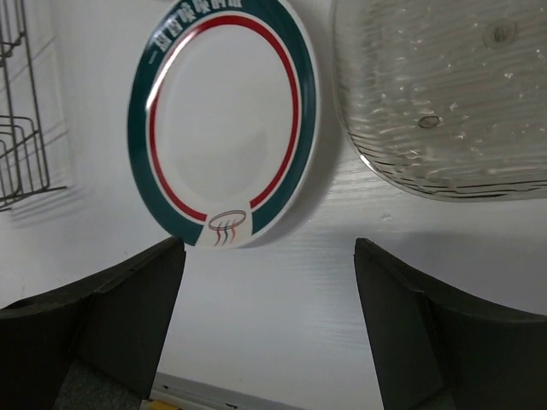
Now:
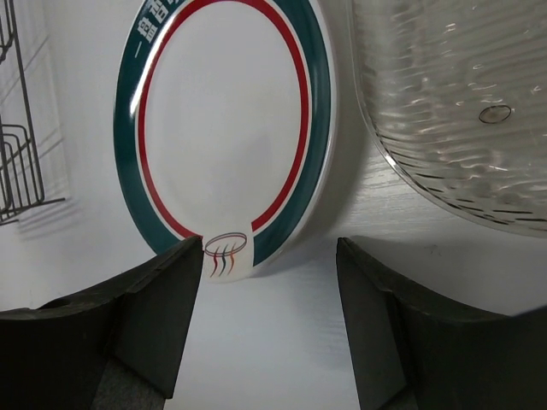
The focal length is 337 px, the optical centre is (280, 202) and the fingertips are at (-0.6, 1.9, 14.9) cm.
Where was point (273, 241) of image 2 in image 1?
[267, 215]
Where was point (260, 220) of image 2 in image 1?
[257, 199]
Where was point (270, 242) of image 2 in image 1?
[265, 216]
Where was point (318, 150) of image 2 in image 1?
[305, 146]
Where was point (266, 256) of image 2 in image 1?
[262, 227]
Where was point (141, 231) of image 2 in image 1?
[151, 211]
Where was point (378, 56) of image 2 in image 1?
[350, 77]
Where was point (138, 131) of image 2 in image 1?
[150, 126]
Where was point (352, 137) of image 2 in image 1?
[330, 136]
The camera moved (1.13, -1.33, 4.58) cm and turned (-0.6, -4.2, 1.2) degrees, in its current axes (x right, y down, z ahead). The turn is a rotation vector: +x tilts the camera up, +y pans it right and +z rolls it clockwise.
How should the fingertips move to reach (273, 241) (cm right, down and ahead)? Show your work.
Same point in image 1: (267, 215)
Lens distortion: small
Corrected for the turn = (267, 215) rotated by (0.6, 4.2, -1.2) degrees = (292, 211)
Parallax in y = 211 − 241 = -30 px
Pixels from centre = 211 − 202 = 9 px
Depth = (focal length × move down − pixels from centre × move ahead) / parallax = (337 × (-1.33) − 9 × 4.58) / (-30) = (-448.21 − 41.22) / (-30) = -489.43 / (-30) = 16.3 cm
Right of the camera = (x − centre x) × depth / focal length = (273 − 280) × 16.3 / 337 = -0.3 cm
Down from the camera = (y − centre y) × depth / focal length = (241 − 202) × 16.3 / 337 = 1.9 cm
Offset = (right, down, depth) − fingertips = (-0.3, 1.9, 16.3) − (-0.6, 1.9, 14.9) = (0.3, 0.0, 1.4) cm
Between the fingers? maybe
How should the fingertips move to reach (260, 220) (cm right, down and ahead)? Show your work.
Same point in image 1: (257, 199)
Lens distortion: small
Corrected for the turn = (257, 199) rotated by (0.6, 4.2, -1.2) degrees = (282, 196)
Parallax in y = 196 − 220 = -24 px
Pixels from centre = 196 − 202 = -6 px
Depth = (focal length × move down − pixels from centre × move ahead) / parallax = (337 × (-1.33) − (-6) × 4.58) / (-24) = (-448.21 − (-27.48)) / (-24) = -420.73 / (-24) = 17.5 cm
Right of the camera = (x − centre x) × depth / focal length = (260 − 280) × 17.5 / 337 = -1.0 cm
Down from the camera = (y − centre y) × depth / focal length = (220 − 202) × 17.5 / 337 = 0.9 cm
Offset = (right, down, depth) − fingertips = (-1.0, 0.9, 17.5) − (-0.6, 1.9, 14.9) = (-0.4, -1.0, 2.6) cm
Between the fingers? no
